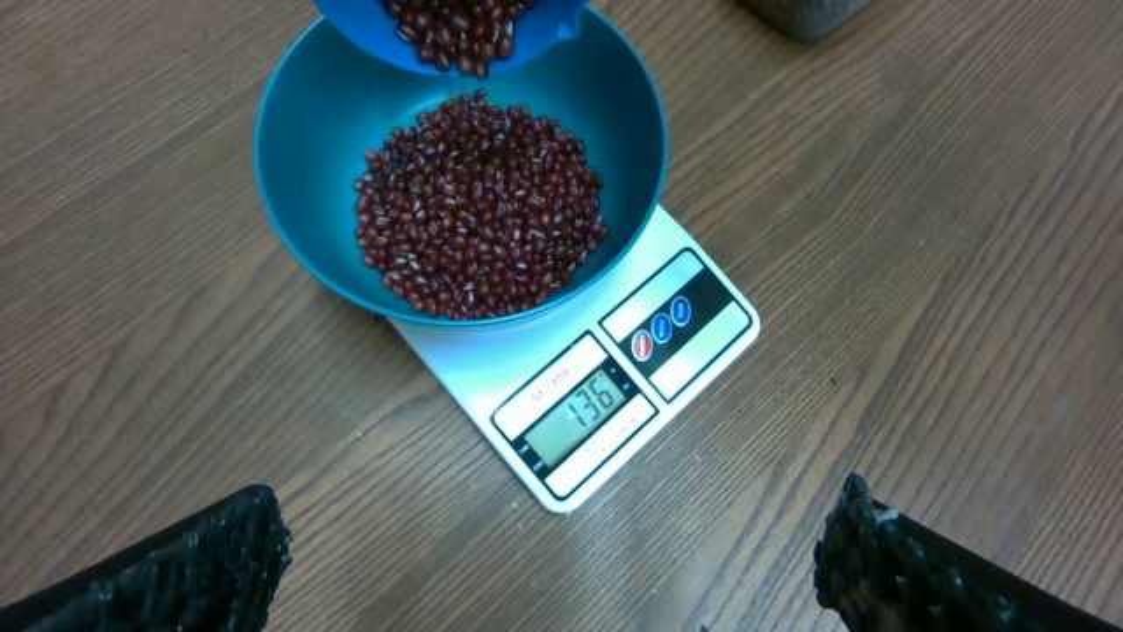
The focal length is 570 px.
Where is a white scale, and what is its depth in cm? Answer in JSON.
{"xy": [571, 380], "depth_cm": 28.9}
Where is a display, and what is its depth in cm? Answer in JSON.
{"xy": [583, 411], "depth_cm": 28.7}
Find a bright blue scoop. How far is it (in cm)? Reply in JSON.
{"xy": [548, 25], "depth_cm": 18.8}
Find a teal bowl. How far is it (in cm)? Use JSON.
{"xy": [341, 97], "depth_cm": 26.9}
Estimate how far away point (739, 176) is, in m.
0.350
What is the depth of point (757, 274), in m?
0.332
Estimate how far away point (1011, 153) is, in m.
0.368
